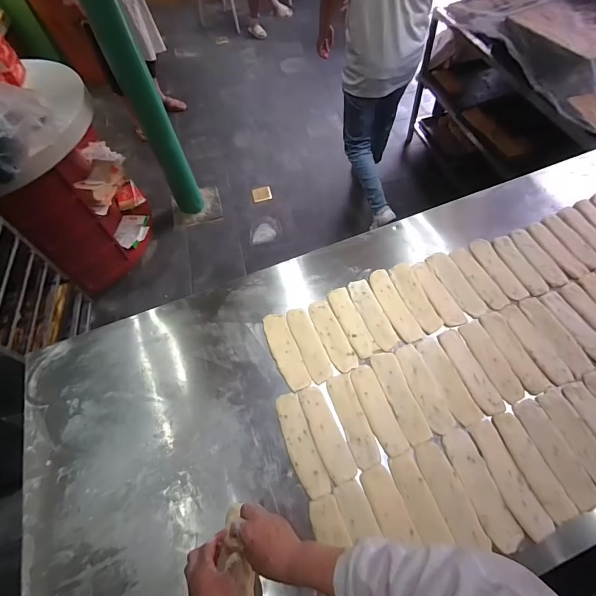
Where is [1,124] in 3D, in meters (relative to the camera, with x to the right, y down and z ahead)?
(-0.968, -0.566, 1.139)

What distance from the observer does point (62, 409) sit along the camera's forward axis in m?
0.79

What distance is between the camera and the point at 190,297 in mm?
924

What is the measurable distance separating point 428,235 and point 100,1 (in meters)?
1.53

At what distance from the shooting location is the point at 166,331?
0.85 meters

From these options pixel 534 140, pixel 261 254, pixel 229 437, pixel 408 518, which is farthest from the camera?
pixel 261 254

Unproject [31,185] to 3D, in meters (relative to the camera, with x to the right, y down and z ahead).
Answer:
(-1.005, -0.423, 1.316)

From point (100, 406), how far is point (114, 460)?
0.12 m

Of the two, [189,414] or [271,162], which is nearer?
[189,414]

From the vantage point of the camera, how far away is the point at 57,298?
152.6 centimetres

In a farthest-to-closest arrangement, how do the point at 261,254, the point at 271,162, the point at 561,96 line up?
the point at 271,162 > the point at 261,254 > the point at 561,96

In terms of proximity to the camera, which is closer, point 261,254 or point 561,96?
point 561,96

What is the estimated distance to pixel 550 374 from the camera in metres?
0.77

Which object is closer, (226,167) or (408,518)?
(408,518)

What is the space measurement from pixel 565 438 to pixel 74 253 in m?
1.85

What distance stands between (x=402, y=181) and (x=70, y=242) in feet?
6.38

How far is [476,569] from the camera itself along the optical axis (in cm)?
36.2

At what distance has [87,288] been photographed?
172.1 centimetres

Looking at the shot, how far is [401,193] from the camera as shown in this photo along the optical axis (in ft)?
7.78

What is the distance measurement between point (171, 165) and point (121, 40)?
576mm

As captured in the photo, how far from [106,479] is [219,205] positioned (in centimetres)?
184.3

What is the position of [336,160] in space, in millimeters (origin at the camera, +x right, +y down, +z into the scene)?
(263, -928, 2364)

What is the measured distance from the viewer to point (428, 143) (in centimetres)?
240.1
